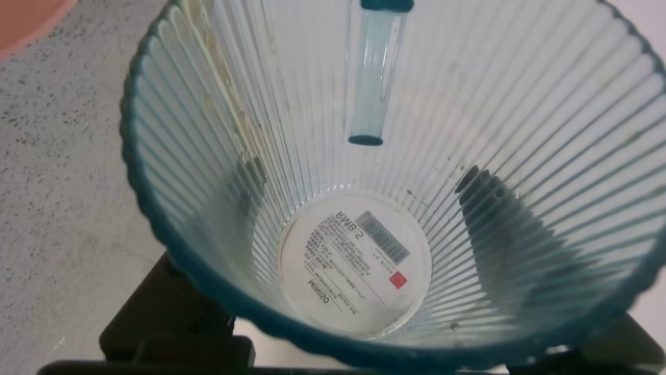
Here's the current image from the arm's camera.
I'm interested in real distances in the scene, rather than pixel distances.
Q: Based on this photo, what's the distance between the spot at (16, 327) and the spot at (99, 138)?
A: 7.4 in
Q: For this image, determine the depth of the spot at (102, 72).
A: 9.9 in
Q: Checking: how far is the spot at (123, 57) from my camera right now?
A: 10.4 in
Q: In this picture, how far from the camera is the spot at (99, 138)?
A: 11.1 in
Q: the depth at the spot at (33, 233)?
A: 10.3 in
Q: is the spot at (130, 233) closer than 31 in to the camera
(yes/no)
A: Yes
